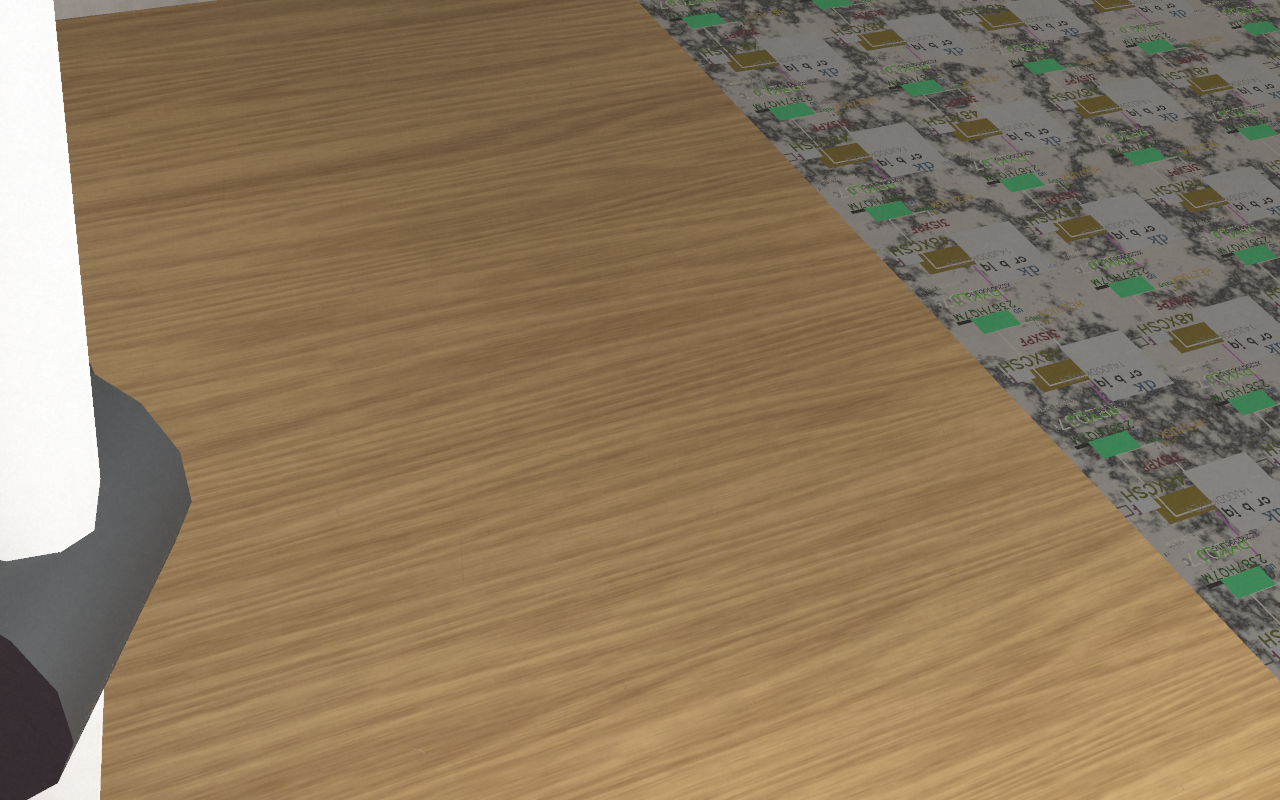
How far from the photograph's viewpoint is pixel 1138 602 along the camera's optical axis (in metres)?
0.770

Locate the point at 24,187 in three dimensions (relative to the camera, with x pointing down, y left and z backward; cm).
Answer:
(-3.6, 10.3, -34.0)

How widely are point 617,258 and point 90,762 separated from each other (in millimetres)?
454

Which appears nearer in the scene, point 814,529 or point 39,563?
point 39,563

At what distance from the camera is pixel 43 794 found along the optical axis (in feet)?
1.432

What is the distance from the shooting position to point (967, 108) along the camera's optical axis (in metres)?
2.489

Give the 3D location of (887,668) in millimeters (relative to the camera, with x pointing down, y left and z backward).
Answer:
(95, -88, -719)

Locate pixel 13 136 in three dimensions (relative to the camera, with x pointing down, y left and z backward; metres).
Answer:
(-0.043, 0.102, -0.332)

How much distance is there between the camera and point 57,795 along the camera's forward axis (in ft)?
1.445

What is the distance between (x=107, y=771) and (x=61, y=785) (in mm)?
190

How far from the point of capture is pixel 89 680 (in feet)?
1.301

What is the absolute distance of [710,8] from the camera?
254.6 centimetres

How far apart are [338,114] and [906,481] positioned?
0.306 metres

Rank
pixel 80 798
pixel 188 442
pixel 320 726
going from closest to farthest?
1. pixel 80 798
2. pixel 320 726
3. pixel 188 442

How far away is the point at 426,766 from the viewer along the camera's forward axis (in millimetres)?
648

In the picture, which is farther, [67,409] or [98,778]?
[98,778]

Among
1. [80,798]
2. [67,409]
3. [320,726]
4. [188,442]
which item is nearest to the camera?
[67,409]

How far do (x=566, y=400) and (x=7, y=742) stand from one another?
0.413 metres

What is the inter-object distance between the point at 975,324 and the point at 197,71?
1375 mm

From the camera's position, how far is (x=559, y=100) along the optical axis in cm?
94.7

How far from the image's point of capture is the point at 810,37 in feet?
8.339

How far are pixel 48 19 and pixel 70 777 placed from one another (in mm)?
181
